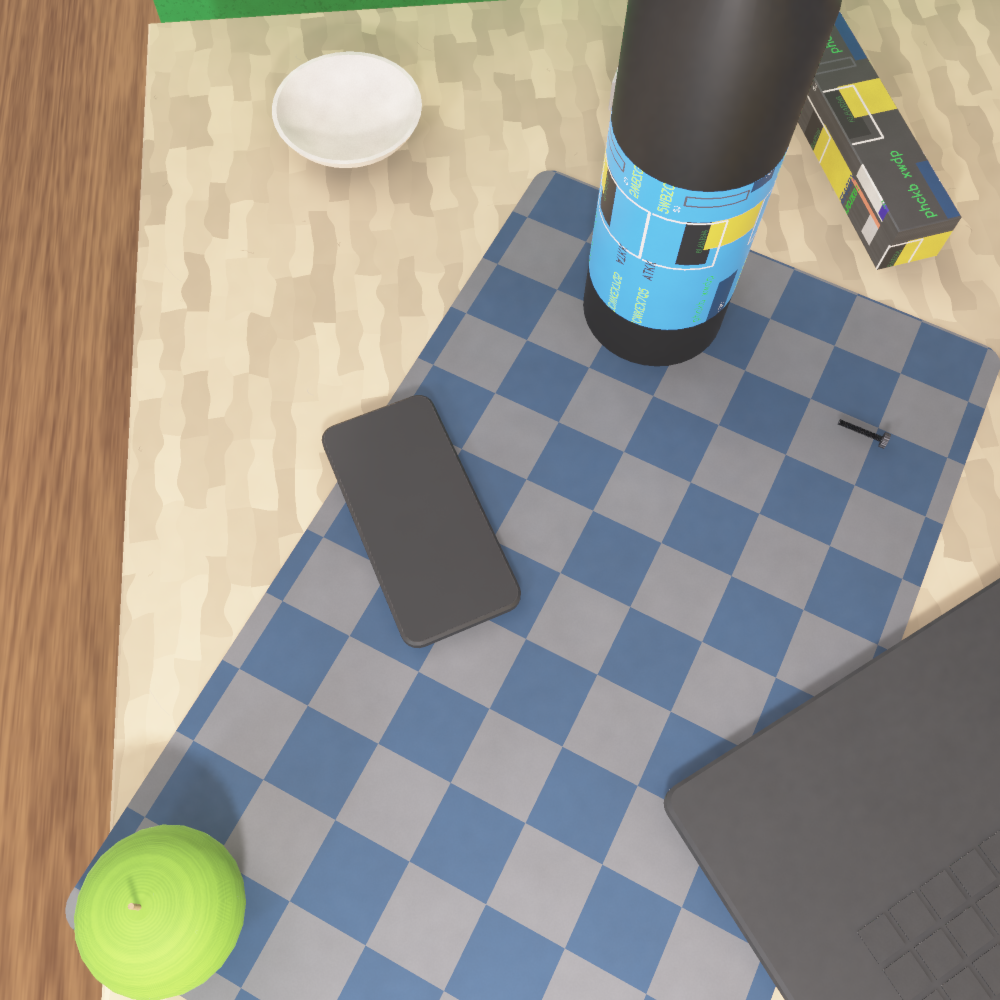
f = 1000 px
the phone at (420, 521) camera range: 560 mm
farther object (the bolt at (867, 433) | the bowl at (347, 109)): the bowl
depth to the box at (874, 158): 633 mm
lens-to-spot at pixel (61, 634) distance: 1330 mm
